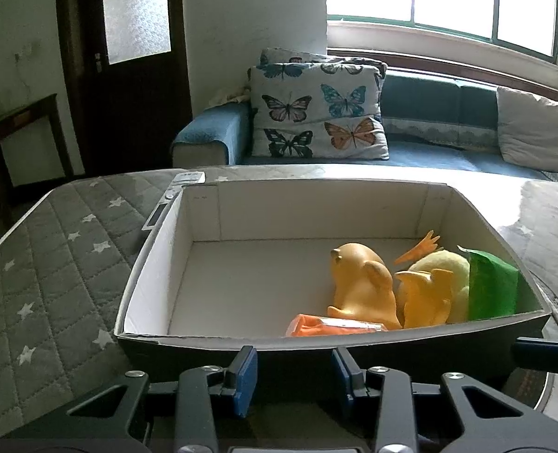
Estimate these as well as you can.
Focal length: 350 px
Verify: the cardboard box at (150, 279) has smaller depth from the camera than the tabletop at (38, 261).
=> yes
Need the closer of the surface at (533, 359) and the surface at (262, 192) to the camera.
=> surface at (533, 359)
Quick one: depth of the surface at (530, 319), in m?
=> 0.175
